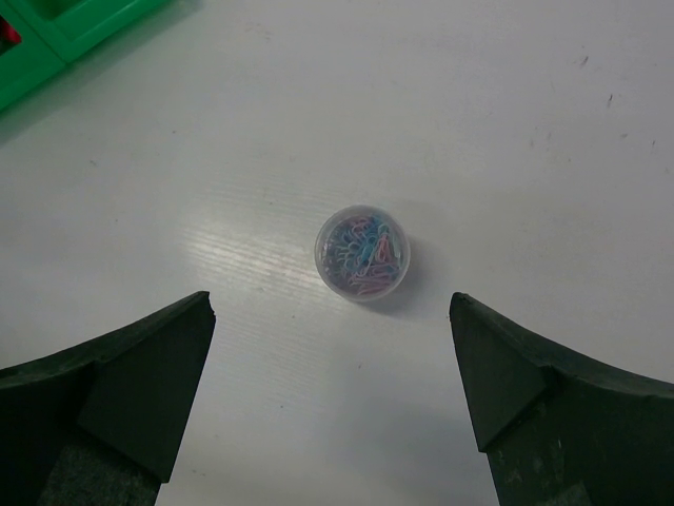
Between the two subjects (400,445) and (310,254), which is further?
(310,254)

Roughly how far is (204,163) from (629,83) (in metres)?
0.331

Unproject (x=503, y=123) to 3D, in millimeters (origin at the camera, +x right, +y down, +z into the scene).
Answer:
(118, -95, 309)

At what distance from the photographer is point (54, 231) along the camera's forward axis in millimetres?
346

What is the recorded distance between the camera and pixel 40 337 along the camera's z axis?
1.081 ft

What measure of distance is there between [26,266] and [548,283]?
0.412 meters

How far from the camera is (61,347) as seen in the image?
32.5cm

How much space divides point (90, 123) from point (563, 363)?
1.349 ft

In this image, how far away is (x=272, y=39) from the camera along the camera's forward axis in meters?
0.352

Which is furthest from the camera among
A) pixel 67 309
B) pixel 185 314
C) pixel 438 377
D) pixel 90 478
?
pixel 67 309

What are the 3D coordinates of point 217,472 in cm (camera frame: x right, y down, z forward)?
(-9.1, 15.8, 29.0)

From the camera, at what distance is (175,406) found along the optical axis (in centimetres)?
11.7

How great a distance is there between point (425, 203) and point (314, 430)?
18.0 centimetres

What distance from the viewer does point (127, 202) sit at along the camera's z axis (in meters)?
0.341

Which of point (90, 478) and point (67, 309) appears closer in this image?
point (90, 478)

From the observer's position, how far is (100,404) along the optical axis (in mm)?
82

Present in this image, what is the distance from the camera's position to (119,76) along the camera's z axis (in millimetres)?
367
